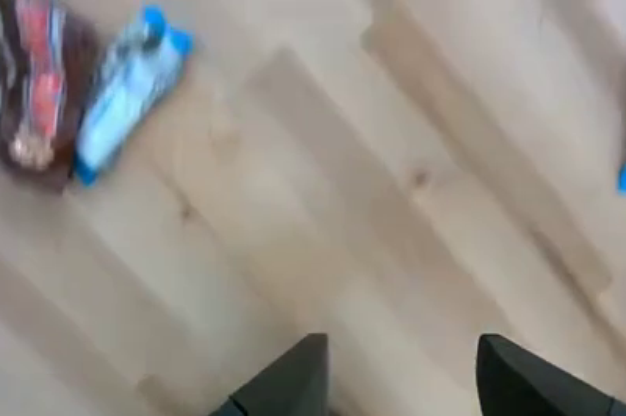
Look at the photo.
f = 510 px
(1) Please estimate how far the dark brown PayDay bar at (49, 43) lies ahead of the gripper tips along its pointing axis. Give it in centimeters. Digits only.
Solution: 14.4
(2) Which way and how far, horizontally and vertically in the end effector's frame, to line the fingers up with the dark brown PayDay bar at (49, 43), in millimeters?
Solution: left by 149, then up by 73
